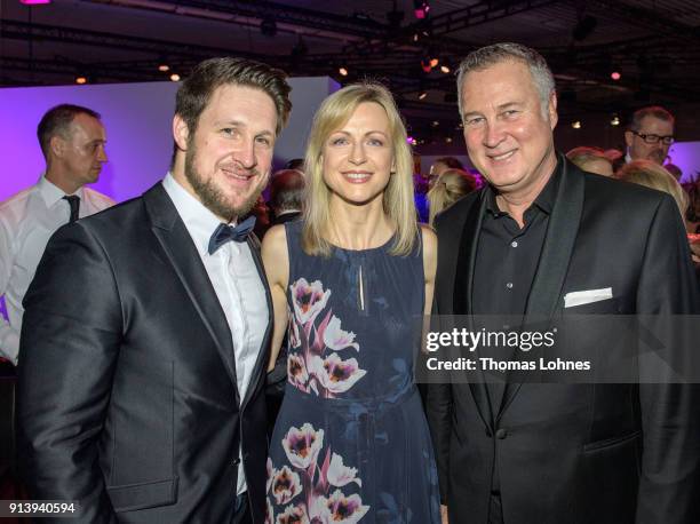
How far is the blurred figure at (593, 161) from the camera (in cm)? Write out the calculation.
Edges: (566, 153), (614, 165)
Real size ≈ 30.3 cm
Size in pixels = √((614 − 566)² + (165 − 153)²) = 49 px
Focal length ≈ 570 px
Depth = focal length × real size ÷ size in pixels = 570 × 30.3 ÷ 49 = 352.5 cm
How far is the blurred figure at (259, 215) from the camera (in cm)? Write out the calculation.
Edges: (261, 195), (260, 241)
Real size ≈ 33.8 cm
Size in pixels = √((261 − 260)² + (241 − 195)²) = 46 px
Depth = focal length × real size ÷ size in pixels = 570 × 33.8 ÷ 46 = 418.8 cm
